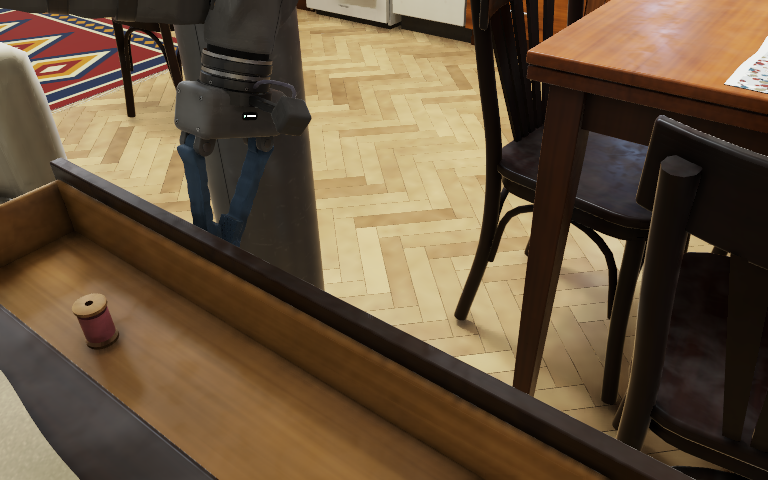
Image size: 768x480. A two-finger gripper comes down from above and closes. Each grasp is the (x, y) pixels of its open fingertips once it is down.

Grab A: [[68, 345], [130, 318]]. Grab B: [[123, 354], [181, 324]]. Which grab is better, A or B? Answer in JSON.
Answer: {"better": "A", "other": "misses"}

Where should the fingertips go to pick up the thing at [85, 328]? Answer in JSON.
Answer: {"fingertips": [[70, 341], [127, 319]]}

